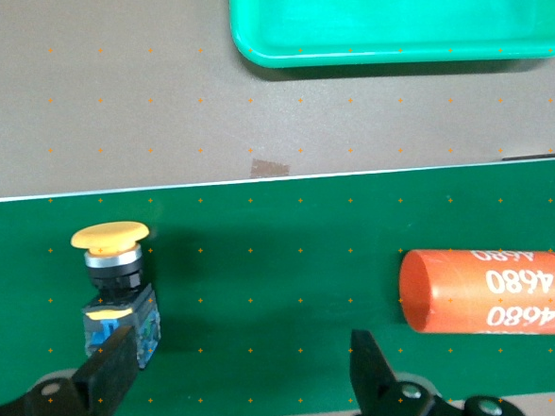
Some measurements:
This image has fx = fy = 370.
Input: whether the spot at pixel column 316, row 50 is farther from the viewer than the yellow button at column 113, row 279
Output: Yes.
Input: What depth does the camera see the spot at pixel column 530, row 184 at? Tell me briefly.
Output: Depth: 222 millimetres.
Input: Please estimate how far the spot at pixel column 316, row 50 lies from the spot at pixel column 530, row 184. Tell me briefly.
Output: About 165 millimetres apart.
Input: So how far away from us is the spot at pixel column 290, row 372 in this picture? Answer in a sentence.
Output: Its depth is about 225 millimetres.
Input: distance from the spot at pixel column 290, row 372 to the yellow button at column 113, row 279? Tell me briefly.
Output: 119 millimetres
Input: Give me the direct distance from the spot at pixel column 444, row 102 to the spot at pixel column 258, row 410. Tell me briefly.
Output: Approximately 260 millimetres.
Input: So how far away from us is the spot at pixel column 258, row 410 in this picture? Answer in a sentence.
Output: I'd estimate 225 millimetres.
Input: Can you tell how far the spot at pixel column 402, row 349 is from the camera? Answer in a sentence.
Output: The depth is 227 millimetres.
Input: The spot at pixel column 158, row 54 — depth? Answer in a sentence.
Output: That's 275 millimetres.
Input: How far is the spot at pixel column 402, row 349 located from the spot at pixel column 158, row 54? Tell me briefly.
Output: Looks like 270 millimetres.
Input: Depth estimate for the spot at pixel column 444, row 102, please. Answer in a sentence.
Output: Its depth is about 286 millimetres.
